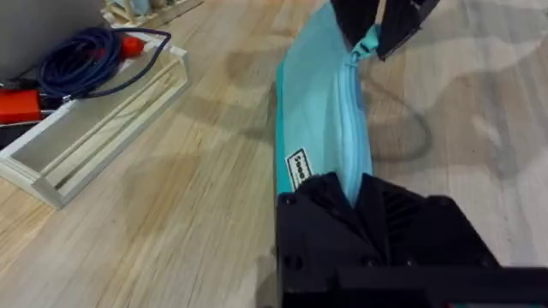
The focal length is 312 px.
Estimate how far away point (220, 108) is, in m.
0.331
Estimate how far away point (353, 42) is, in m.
0.196
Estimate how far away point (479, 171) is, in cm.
30.2
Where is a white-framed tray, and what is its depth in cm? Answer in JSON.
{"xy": [95, 121], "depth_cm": 29.0}
